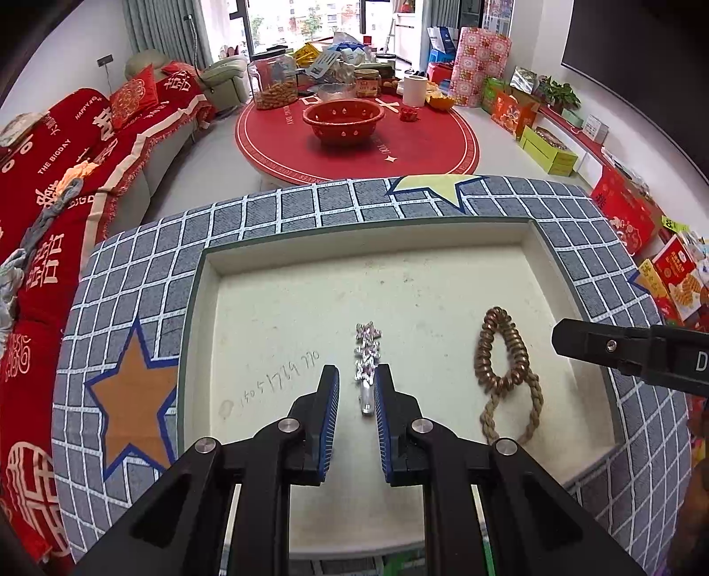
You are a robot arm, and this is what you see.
Compute the depth of pixel (x=554, y=243) in camera coordinates. Give it in cm. Tell me briefly.
Close to 23 centimetres.

What is the range offset of pixel (x=511, y=194) behind pixel (x=242, y=391) (cm)? Tell me briefly.
By about 10 centimetres.

Is pixel (x=249, y=266) more than 10 centimetres from where the picture was taken?
Yes.

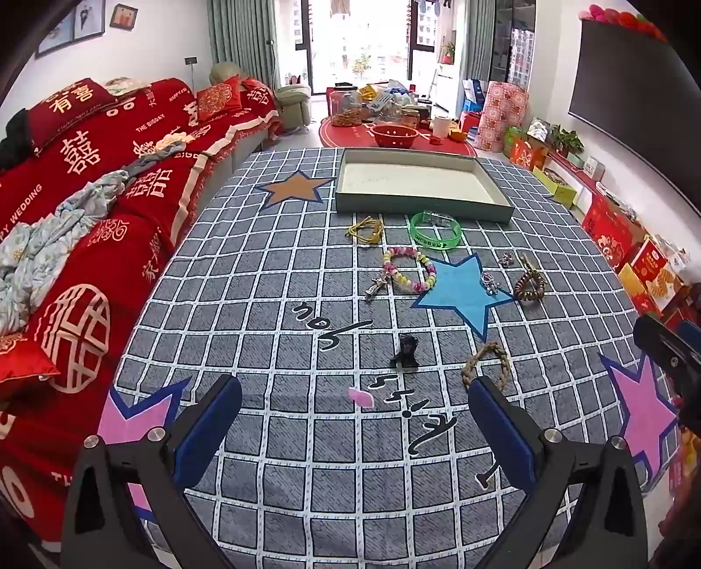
Compute the depth of pixel (x=538, y=247) in camera coordinates. Give it in cm. Tell me briefly.
Close to 35 centimetres.

What is the range offset of pixel (x=317, y=68) behind pixel (x=330, y=236) (cm)? Tell me briefly.
By about 292 centimetres.

Is pixel (x=465, y=101) more than 100 centimetres from where the picture was taken?
Yes.

